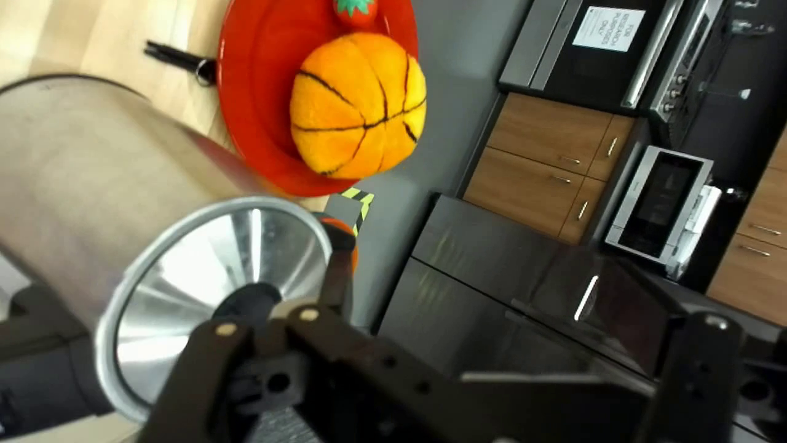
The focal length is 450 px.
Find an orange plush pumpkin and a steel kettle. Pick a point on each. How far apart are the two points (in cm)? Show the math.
Orange plush pumpkin: at (359, 104), depth ≈ 39.8 cm
Steel kettle: at (80, 154), depth ≈ 21.5 cm
Offset in the image plane ≈ 13.9 cm
Depth offset = 39.8 - 21.5 = 18.3 cm
Distance = sqrt(offset in the image plane^2 + depth offset^2) = sqrt(13.9^2 + 18.3^2) = 23.0 cm
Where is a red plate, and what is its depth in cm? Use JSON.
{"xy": [252, 91], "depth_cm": 40.9}
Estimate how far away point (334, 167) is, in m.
0.426
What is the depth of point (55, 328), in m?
0.168
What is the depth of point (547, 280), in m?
2.256
